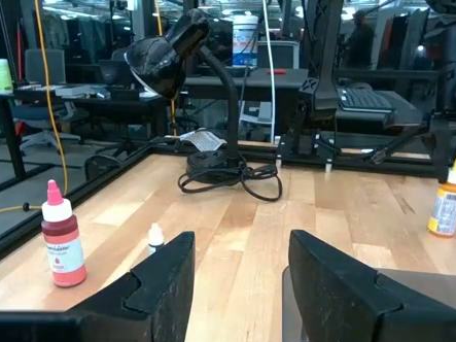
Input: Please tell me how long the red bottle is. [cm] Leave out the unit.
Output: 11.8
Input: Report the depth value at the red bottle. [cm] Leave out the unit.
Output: 34.7
